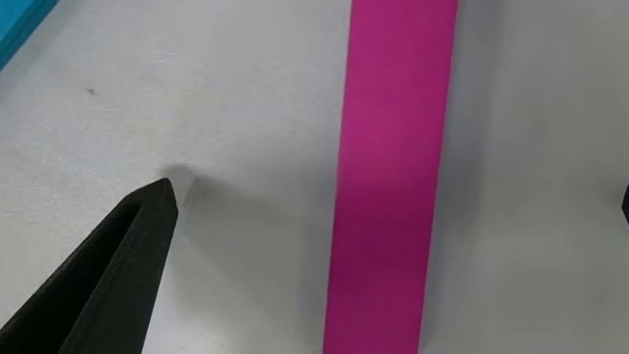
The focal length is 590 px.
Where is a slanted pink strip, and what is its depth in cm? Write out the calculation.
Position in the image: (397, 159)
Edges: (338, 153), (439, 163)
Size in the image = sqrt((439 - 338)^2 + (163 - 153)^2) = 101 px
Actual size ≈ 2.0 cm
Distance = focal length * actual size / size in the image = 590 * 2.0 / 101 = 11.7 cm
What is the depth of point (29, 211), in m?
0.135
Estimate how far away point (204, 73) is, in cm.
12.9
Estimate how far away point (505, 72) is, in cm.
12.8
